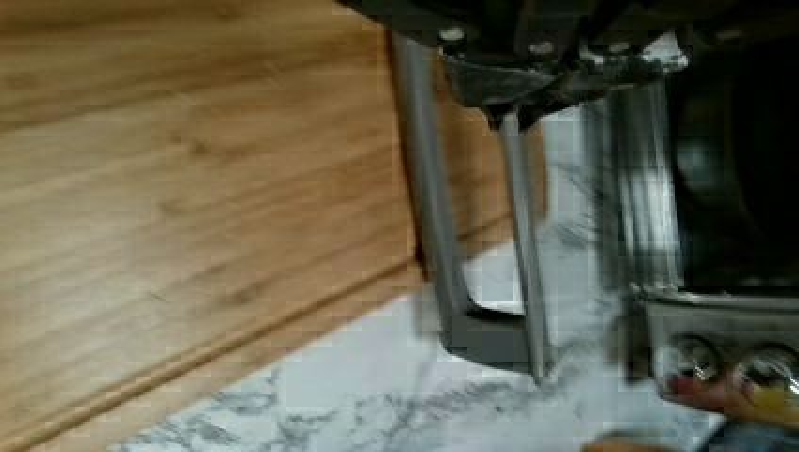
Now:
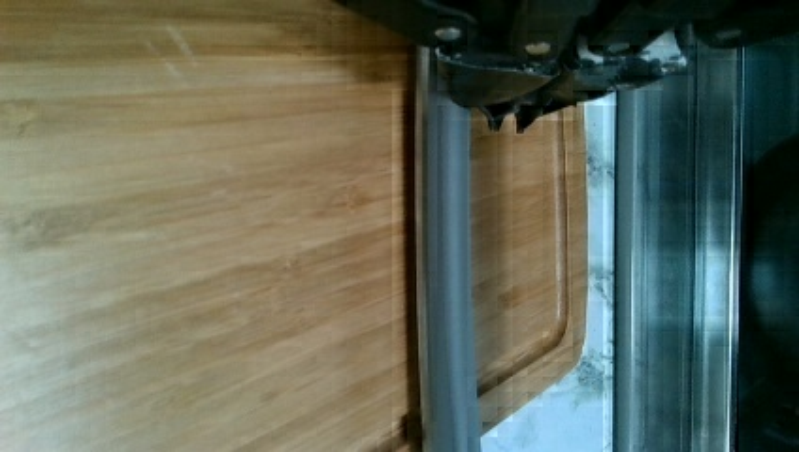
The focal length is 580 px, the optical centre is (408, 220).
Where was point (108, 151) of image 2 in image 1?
[249, 119]
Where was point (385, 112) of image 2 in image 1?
[380, 81]
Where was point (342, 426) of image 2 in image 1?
[379, 249]
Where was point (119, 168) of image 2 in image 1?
[254, 126]
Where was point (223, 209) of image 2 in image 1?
[301, 141]
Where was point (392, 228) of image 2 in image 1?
[393, 144]
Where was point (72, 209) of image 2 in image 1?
[239, 146]
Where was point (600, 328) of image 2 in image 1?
[571, 205]
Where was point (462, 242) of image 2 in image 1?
[431, 145]
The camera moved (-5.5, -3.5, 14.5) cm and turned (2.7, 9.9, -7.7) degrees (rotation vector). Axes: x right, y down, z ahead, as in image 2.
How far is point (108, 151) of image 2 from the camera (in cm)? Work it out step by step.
Match in image 1: (249, 119)
Lens distortion: small
With the camera's turn undone = (249, 119) rotated by (-2.7, -9.9, 7.7) degrees = (151, 113)
Shift in x = 151 - 108 = 43 px
Pixels from centre = 151 - 408 = -257 px
Depth = (focal length · move right - pixels from centre · move ahead) / shift = (580 · (-5.5) - (-257) · 14.5) / 43 = (-3190 - (-3726.5)) / 43 = 536.5 / 43 = 12.5 cm
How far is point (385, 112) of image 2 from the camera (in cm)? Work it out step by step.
Match in image 1: (380, 81)
Lens distortion: small
With the camera's turn undone = (380, 81) rotated by (-2.7, -9.9, 7.7) degrees = (296, 98)
Shift in x = 296 - 385 = -89 px
Pixels from centre = 296 - 408 = -112 px
Depth = (focal length · move right - pixels from centre · move ahead) / shift = (580 · (-5.5) - (-112) · 14.5) / (-89) = (-3190 - (-1624)) / (-89) = -1566 / (-89) = 17.6 cm
